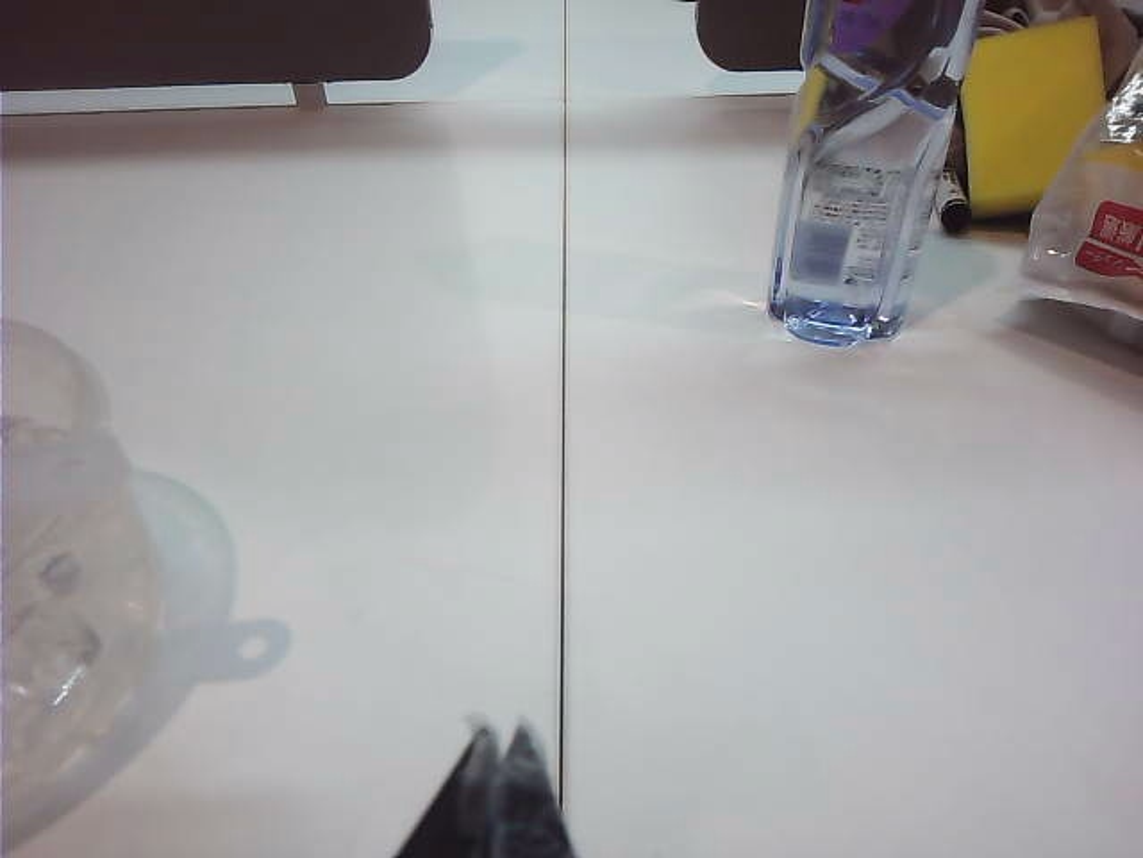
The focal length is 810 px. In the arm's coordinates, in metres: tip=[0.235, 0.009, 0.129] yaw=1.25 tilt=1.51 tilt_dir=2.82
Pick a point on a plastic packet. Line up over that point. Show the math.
Plastic packet: at (1101, 226)
Going straight down, the gripper lands: below the image
Offset right in the image ≈ 0.218 m
Offset up in the image ≈ 0.272 m
Image right, in the arm's axes = (cos(yaw), sin(yaw)) = (cos(1.25), sin(1.25)) = (0.315, 0.949)
Image up, in the arm's axes = (-sin(yaw), cos(yaw)) = (-0.949, 0.315)
Move = offset right × image right + offset up × image up = 0.218 × (0.315, 0.949) + 0.272 × (-0.949, 0.315) = (-0.189, 0.293) m
Target = tip + move = (0.235, 0.009) + (-0.189, 0.293) = (0.046, 0.302) m
Length of the move = √((-0.189)² + 0.293²) = 0.349 m
Lined up already (within 0.02 m)? 0.349 ≥ 0.02, so no
